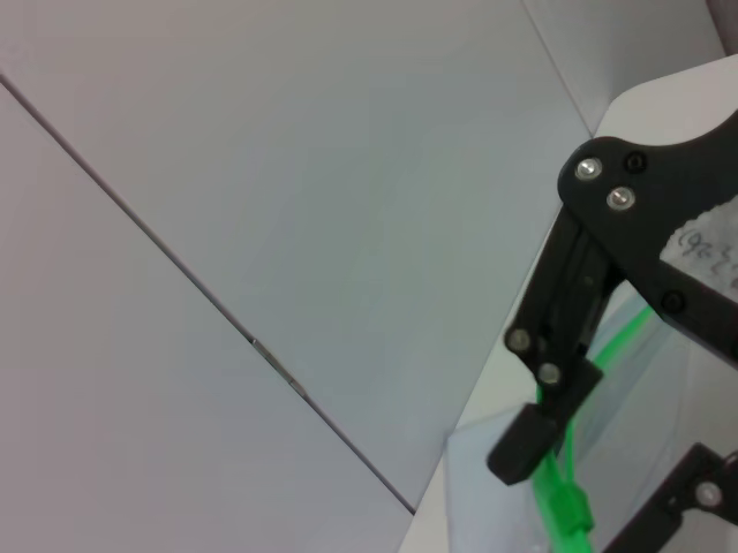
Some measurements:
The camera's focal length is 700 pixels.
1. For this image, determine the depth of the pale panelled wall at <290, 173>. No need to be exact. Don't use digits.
Thirty-nine centimetres.
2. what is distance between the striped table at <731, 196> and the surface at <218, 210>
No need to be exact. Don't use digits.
No striped table in this image.
